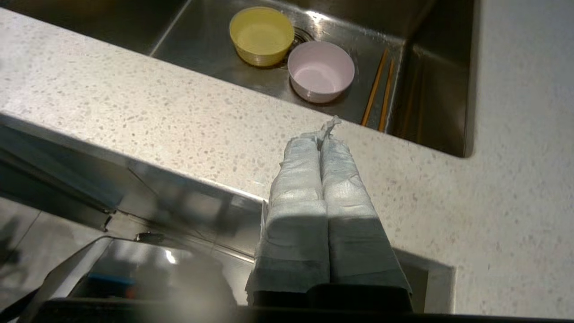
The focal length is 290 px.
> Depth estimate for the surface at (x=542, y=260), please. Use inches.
9.1 in.
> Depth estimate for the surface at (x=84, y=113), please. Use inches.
9.8 in.
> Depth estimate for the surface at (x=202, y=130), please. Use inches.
10.0 in.
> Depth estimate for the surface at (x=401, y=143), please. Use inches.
10.4 in.
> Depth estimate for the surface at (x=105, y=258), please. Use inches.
29.2 in.
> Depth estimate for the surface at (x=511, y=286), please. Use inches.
8.7 in.
